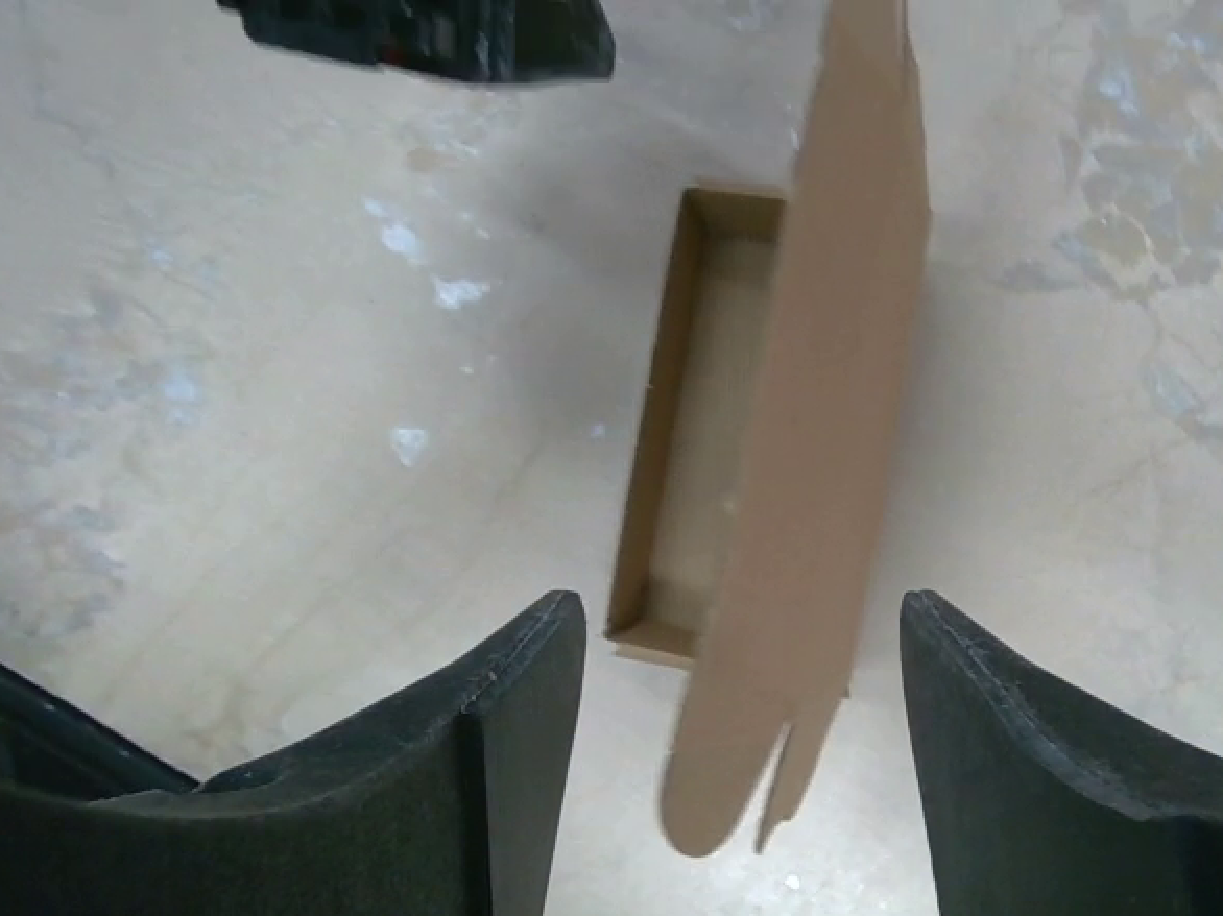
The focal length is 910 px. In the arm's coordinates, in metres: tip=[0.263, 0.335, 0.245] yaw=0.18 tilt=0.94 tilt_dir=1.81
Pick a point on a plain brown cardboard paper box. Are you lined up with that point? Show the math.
Plain brown cardboard paper box: pixel (735, 606)
Where the gripper would land if lowered straight down: (769, 589)
Gap right in the picture ≈ -0.008 m
Gap up in the picture ≈ -0.004 m
Picture right, in the arm's axes = (cos(yaw), sin(yaw)) = (cos(0.18), sin(0.18)) = (0.984, 0.179)
Picture up, in the arm's axes = (-sin(yaw), cos(yaw)) = (-0.179, 0.984)
Move = gap right × picture right + gap up × picture up = -0.008 × (0.984, 0.179) + (-0.004) × (-0.179, 0.984) = (-0.007, -0.005) m
Target = tip + move = (0.263, 0.335) + (-0.007, -0.005) = (0.256, 0.330) m
Distance to move = √((-0.007)² + (-0.005)²) = 0.009 m
Lined up (within 0.02 m)? 0.009 < 0.02, so yes
